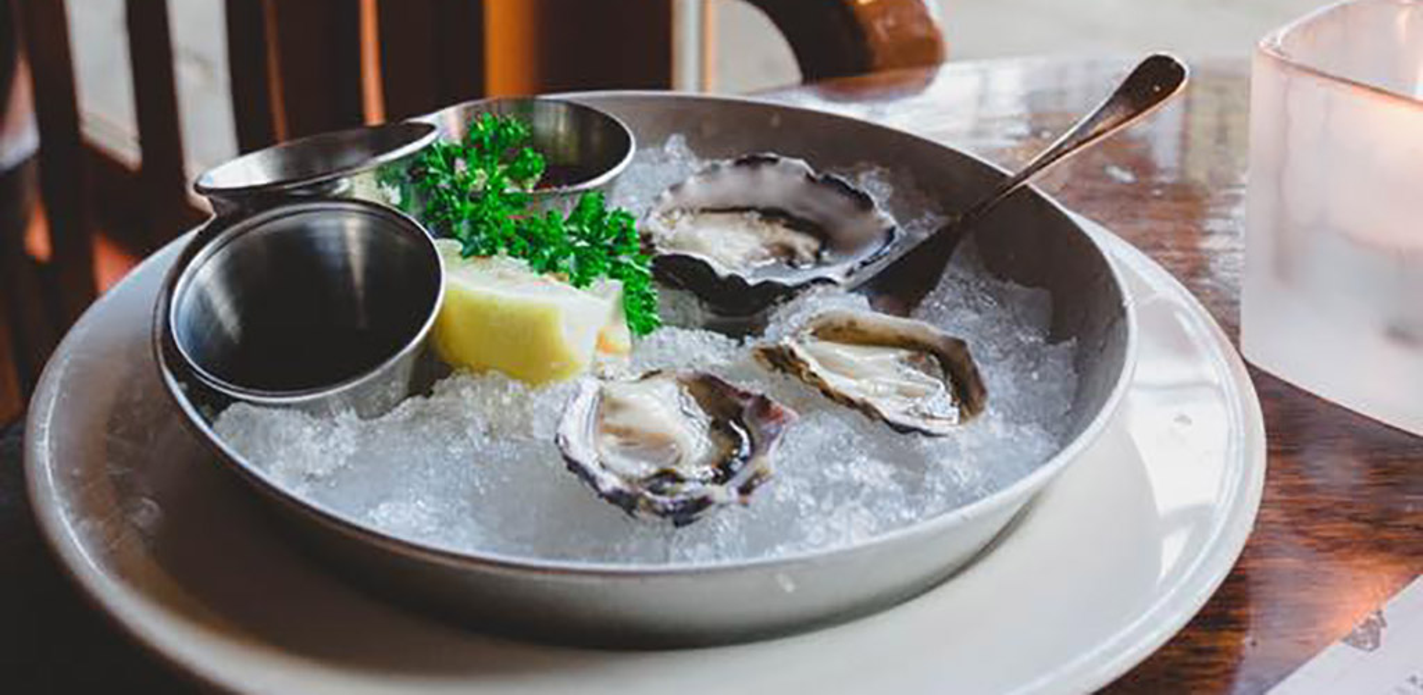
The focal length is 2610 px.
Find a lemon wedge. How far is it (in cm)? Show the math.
Position in the image: (524, 320)
Endpoints: (445, 303), (631, 339)
Size in the image = sqrt((631 - 445)**2 + (339 - 303)**2) = 189 px
Physical size ~ 4.6 cm
Distance = focal length * physical size / size in the image = 2610 * 4.6 / 189 = 63.5 cm
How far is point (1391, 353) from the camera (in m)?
0.66
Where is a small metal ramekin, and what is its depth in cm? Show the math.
Position in the image: (303, 307)
Endpoints: (156, 323), (439, 296)
Size in the image = sqrt((439 - 156)**2 + (323 - 296)**2) = 284 px
Physical size ~ 7.1 cm
Distance = focal length * physical size / size in the image = 2610 * 7.1 / 284 = 65.2 cm
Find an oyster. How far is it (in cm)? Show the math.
Position in the image: (763, 231)
Endpoints: (646, 239), (894, 223)
Size in the image = sqrt((894 - 646)**2 + (239 - 223)**2) = 249 px
Physical size ~ 6.9 cm
Distance = focal length * physical size / size in the image = 2610 * 6.9 / 249 = 72.3 cm
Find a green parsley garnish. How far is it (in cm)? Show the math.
Position in the image: (507, 220)
Endpoints: (427, 152), (655, 293)
Size in the image = sqrt((655 - 427)**2 + (293 - 152)**2) = 268 px
Physical size ~ 6.8 cm
Distance = focal length * physical size / size in the image = 2610 * 6.8 / 268 = 66.2 cm
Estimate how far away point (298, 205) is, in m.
0.65
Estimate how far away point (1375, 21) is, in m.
0.70
